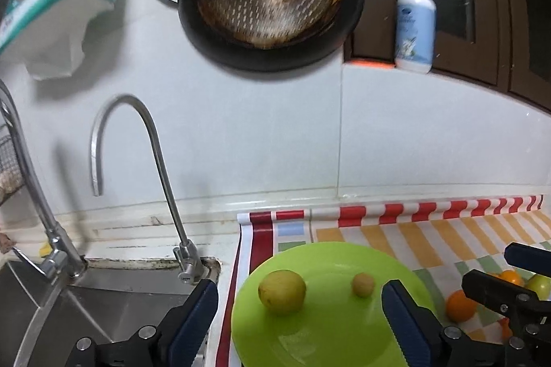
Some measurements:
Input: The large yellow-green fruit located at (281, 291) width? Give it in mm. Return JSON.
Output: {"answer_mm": 48}
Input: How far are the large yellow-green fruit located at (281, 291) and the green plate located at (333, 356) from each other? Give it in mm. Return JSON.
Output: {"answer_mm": 85}
